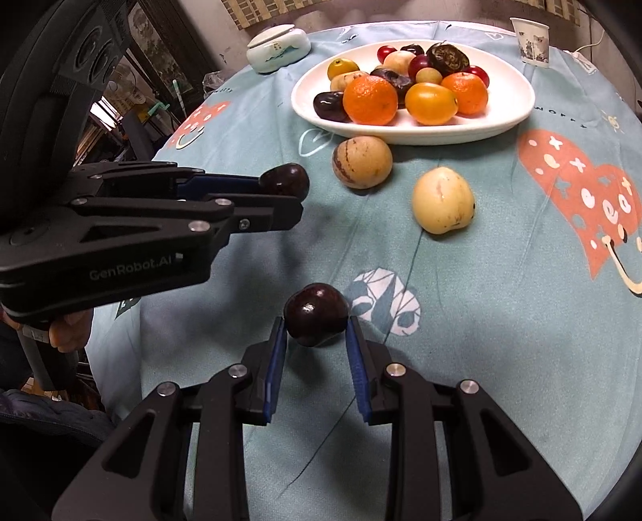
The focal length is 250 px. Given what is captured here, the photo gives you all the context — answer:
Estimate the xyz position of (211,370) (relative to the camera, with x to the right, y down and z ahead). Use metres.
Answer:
(-0.072, 0.074, 0.146)

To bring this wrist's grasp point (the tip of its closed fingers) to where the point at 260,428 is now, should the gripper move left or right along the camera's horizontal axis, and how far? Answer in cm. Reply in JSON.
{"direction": "left", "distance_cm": 3.5}

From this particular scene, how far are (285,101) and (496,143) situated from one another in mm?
241

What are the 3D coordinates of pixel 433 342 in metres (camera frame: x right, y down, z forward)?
(0.059, 0.041, 0.112)

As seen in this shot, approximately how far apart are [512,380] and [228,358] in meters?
0.17

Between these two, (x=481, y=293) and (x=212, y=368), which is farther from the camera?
(x=212, y=368)

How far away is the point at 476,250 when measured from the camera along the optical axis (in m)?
0.12

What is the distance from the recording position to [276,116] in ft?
0.85

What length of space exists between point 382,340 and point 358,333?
0.03 metres

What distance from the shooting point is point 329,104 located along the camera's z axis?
0.604 ft

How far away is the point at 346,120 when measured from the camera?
0.19 metres

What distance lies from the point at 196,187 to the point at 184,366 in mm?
129

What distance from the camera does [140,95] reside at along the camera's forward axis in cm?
131.5

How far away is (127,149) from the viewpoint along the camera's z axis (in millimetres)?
2296

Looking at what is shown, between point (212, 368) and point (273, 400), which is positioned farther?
point (212, 368)

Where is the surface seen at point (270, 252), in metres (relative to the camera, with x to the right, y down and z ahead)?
(-0.034, -0.007, 0.173)

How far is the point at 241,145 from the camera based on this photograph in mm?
262

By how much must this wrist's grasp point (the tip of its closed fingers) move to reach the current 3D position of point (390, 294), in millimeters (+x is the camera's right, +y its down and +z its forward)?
(39, -19, 2)

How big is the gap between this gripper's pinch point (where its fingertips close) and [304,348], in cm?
1.6

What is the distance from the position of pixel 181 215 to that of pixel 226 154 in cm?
23.2

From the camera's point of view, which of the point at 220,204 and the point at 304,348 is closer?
the point at 220,204

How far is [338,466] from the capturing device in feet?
0.31

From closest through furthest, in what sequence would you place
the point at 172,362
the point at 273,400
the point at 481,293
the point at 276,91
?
the point at 273,400
the point at 481,293
the point at 172,362
the point at 276,91

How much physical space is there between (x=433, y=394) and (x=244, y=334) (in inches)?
4.72

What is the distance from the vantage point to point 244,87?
0.39 metres

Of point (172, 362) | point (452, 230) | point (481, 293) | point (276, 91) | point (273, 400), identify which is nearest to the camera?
point (273, 400)

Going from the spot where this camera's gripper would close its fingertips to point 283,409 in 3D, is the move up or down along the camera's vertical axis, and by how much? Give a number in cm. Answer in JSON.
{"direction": "down", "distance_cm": 4.6}
